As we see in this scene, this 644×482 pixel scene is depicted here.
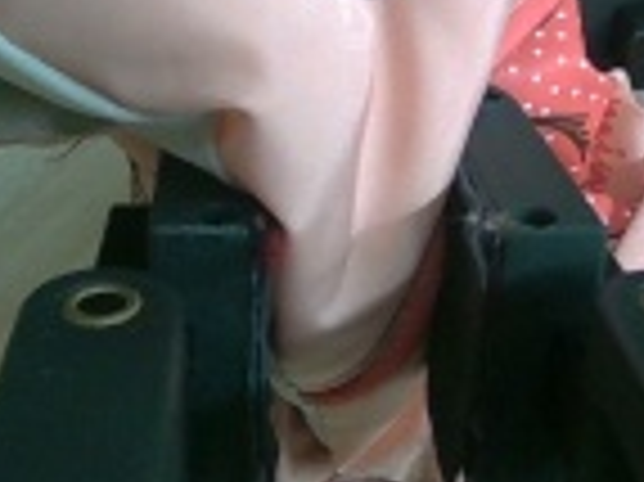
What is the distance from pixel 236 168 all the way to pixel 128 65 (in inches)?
0.53

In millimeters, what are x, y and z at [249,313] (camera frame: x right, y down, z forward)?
(-6, 6, 83)

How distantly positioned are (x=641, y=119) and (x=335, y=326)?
55 millimetres

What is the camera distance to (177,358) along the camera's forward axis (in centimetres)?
6.9

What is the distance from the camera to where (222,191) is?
0.084 m

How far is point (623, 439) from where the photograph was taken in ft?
0.228

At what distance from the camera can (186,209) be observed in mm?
82

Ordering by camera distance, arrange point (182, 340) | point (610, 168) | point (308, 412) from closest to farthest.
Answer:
point (182, 340) < point (308, 412) < point (610, 168)

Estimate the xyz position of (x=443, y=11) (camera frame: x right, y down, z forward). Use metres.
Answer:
(0.010, -0.020, 0.083)

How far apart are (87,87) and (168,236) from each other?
14 millimetres

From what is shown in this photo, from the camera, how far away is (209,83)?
76 millimetres

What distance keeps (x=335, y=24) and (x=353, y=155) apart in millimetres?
12

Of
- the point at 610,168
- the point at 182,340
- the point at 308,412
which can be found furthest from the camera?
the point at 610,168

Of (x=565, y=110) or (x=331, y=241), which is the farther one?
(x=565, y=110)

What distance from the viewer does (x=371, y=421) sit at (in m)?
0.098

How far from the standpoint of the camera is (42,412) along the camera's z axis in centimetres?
6.3

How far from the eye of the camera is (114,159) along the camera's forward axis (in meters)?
0.259

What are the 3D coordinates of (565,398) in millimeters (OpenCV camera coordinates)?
(20, 13, 85)

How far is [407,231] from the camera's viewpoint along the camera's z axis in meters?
0.088

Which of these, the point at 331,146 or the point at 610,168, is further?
the point at 610,168
